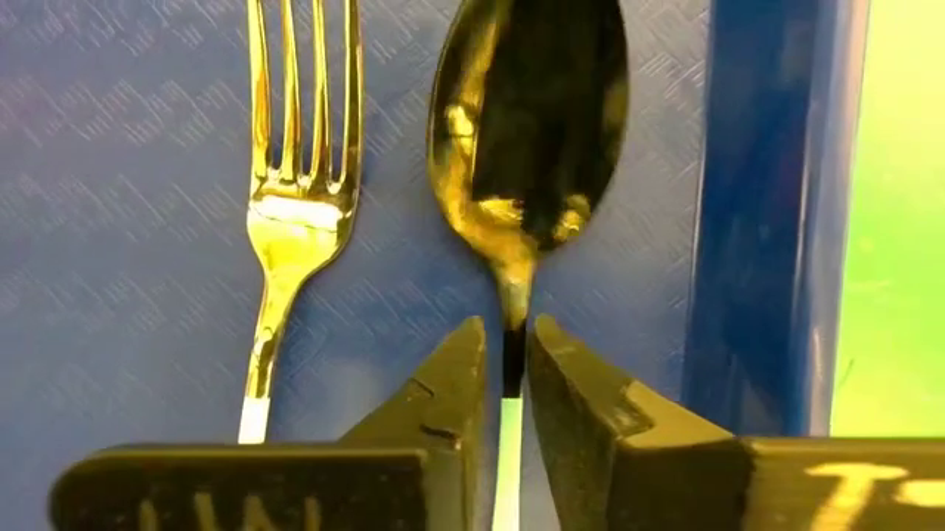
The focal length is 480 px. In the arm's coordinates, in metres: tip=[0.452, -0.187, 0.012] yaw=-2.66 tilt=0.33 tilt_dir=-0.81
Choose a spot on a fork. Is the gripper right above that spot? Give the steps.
Fork: at (301, 229)
Where the gripper would land: (516, 340)
Offset right in the image ≈ -0.052 m
Offset up in the image ≈ 0.026 m
Image right, in the arm's axes = (cos(yaw), sin(yaw)) = (cos(-2.66), sin(-2.66)) = (-0.886, -0.463)
Image up, in the arm's axes = (-sin(yaw), cos(yaw)) = (0.463, -0.886)
Move = offset right * image right + offset up * image up = -0.052 * (-0.886, -0.463) + 0.026 * (0.463, -0.886) = (0.058, 0.001) m
New position = tip + move = (0.452, -0.187) + (0.058, 0.001) = (0.510, -0.186) m
Length of the move = sqrt(0.058^2 + 0.001^2) = 0.058 m
Lined up (within 0.02 m)? 0.058 >= 0.02, so no
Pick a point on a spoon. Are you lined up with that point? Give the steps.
Spoon: at (529, 133)
Where the gripper would land: (516, 340)
Offset right in the image ≈ 0.003 m
Offset up in the image ≈ 0.048 m
Image right, in the arm's axes = (cos(yaw), sin(yaw)) = (cos(-2.66), sin(-2.66)) = (-0.886, -0.463)
Image up, in the arm's axes = (-sin(yaw), cos(yaw)) = (0.463, -0.886)
Move = offset right * image right + offset up * image up = 0.003 * (-0.886, -0.463) + 0.048 * (0.463, -0.886) = (0.020, -0.044) m
New position = tip + move = (0.452, -0.187) + (0.020, -0.044) = (0.472, -0.231) m
Length of the move = sqrt(0.020^2 + (-0.044)^2) = 0.048 m
Lined up (within 0.02 m)? 0.048 >= 0.02, so no
